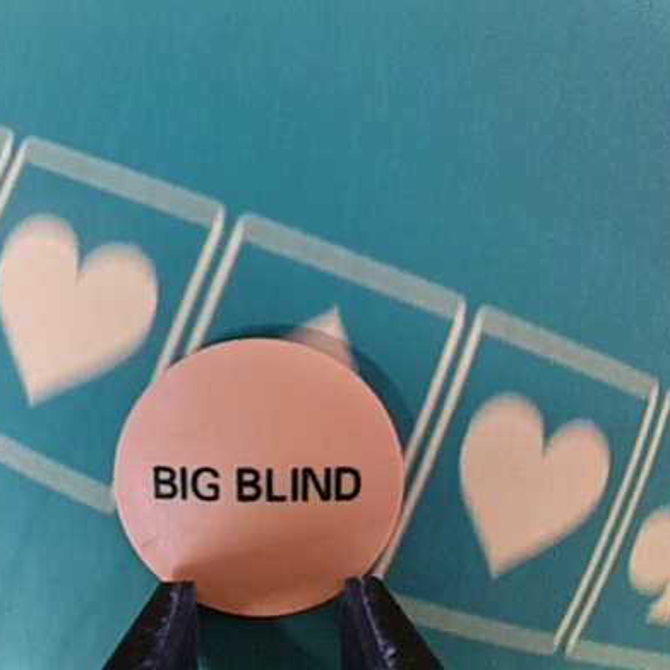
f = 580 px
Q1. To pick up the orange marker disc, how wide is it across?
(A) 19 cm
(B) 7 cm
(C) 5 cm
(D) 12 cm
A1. (C)

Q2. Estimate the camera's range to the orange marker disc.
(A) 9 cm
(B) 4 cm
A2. (A)

